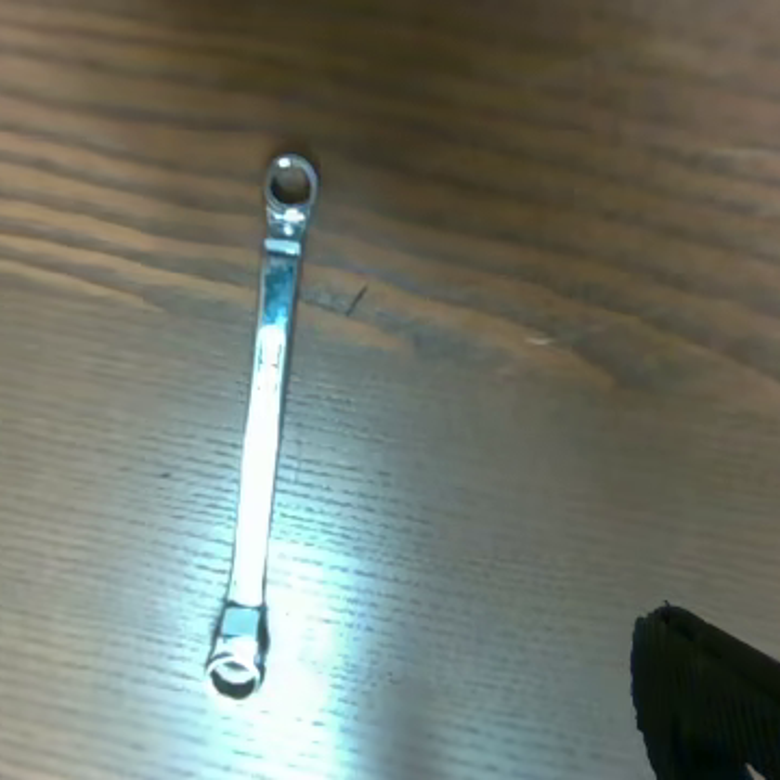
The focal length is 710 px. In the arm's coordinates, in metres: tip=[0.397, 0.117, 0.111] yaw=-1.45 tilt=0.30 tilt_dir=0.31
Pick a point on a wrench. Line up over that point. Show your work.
Wrench: at (265, 412)
Spot straight below the gripper: (312, 437)
Gap right in the image ≈ -0.014 m
Gap up in the image ≈ 0.008 m
Image right, in the arm's axes = (cos(yaw), sin(yaw)) = (cos(-1.45), sin(-1.45)) = (0.121, -0.993)
Image up, in the arm's axes = (-sin(yaw), cos(yaw)) = (0.993, 0.121)
Move = gap right × image right + gap up × image up = -0.014 × (0.121, -0.993) + 0.008 × (0.993, 0.121) = (0.006, 0.015) m
New position = tip + move = (0.397, 0.117) + (0.006, 0.015) = (0.403, 0.132) m
Distance to move = √(0.006² + 0.015²) = 0.016 m
Lined up before the move (within 0.02 m)? 0.016 < 0.02, so yes
